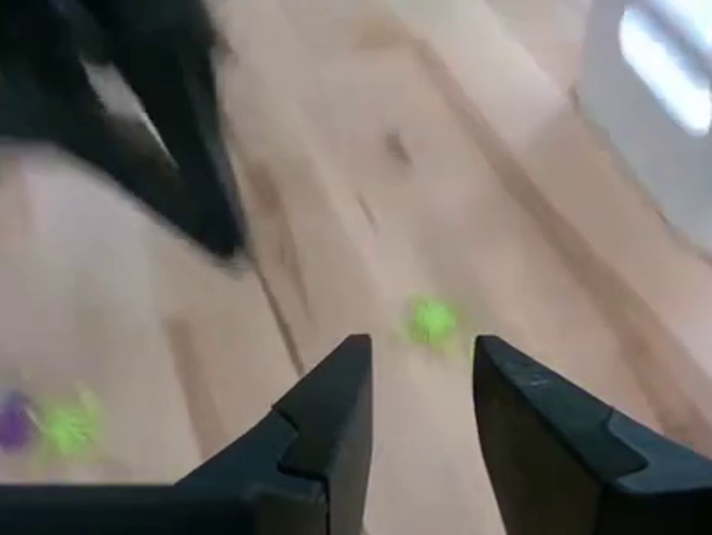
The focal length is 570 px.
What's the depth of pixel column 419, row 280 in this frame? 24.2 cm.
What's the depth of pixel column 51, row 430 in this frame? 22.2 cm.
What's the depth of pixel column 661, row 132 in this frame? 22.6 cm.
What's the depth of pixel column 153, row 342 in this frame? 23.8 cm.
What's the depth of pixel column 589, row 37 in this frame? 25.2 cm.
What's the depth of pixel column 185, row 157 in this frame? 18.1 cm.
